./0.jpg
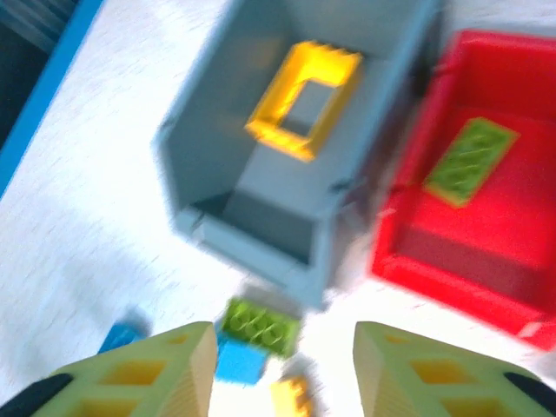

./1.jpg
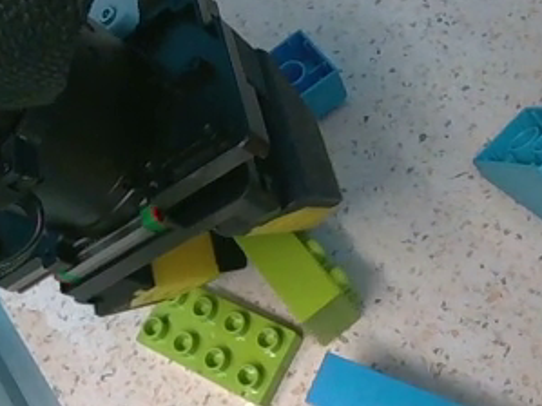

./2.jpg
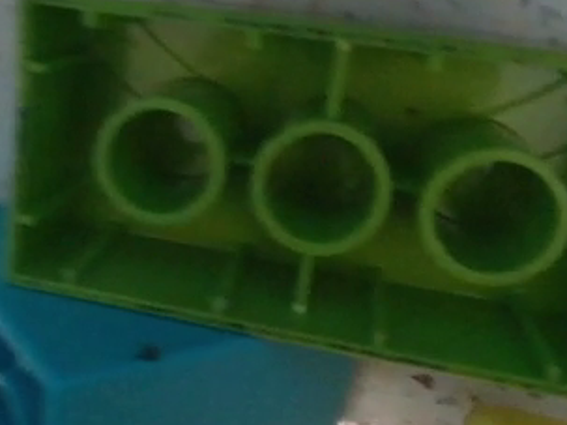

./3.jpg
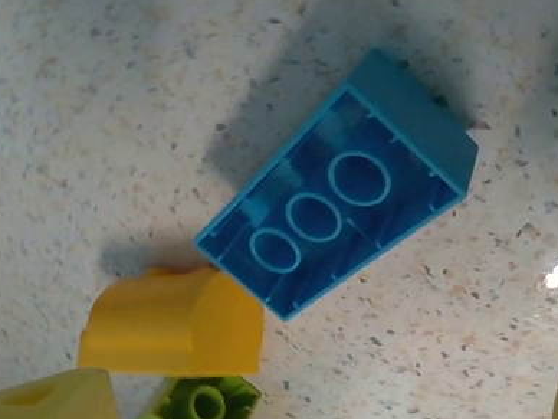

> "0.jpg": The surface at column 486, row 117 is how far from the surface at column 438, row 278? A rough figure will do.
15 cm
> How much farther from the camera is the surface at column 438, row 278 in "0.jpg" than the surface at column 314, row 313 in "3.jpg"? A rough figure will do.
5 cm
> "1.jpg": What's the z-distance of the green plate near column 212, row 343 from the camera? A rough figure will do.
28 cm
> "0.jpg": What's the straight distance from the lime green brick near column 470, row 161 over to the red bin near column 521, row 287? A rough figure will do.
10 cm
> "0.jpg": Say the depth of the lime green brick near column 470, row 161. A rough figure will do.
26 cm
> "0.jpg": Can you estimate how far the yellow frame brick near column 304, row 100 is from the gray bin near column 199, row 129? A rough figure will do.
13 cm
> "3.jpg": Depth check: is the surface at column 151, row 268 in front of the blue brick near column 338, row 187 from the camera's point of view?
no
